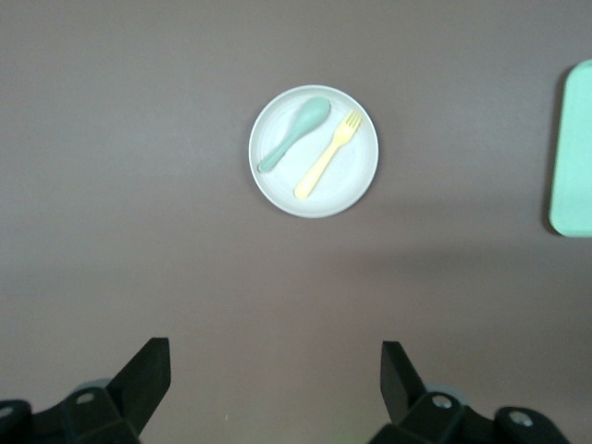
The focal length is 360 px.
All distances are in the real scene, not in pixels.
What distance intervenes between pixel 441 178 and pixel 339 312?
0.910 feet

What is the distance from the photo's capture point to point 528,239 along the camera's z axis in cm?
58.5

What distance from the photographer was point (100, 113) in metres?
0.573

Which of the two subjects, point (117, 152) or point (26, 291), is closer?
point (117, 152)

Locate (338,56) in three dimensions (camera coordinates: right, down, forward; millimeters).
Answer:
(60, -261, 551)

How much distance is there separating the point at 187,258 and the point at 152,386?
1.620 ft

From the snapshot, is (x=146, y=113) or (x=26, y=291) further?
(x=26, y=291)

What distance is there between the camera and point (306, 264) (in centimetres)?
60.4

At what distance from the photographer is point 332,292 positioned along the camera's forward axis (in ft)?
2.001

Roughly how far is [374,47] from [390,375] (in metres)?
0.534

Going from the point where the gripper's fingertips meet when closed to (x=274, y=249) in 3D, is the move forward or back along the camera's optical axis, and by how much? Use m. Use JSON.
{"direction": "forward", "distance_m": 0.437}

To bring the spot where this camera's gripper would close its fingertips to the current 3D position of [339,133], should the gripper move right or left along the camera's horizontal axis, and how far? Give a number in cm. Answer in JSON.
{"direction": "right", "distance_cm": 7.3}

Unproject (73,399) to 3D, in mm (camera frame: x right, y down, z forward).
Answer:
(-66, 50, 103)

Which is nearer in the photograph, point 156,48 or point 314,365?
point 156,48

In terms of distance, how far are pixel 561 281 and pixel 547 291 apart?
0.091 feet

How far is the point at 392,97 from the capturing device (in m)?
0.558

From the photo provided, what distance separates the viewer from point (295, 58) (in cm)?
55.3

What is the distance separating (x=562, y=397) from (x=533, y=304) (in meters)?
0.183

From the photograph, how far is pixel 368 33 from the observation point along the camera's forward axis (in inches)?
21.40

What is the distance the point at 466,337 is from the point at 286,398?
335 mm

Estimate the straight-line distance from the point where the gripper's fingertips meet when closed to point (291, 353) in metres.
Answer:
0.493

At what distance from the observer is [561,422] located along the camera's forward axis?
2.080 feet

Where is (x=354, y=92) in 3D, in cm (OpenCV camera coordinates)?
(8.7, -20.9, 55.9)

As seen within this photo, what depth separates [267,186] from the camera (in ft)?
1.888

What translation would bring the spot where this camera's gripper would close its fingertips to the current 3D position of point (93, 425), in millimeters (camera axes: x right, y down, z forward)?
(-42, -12, -74)
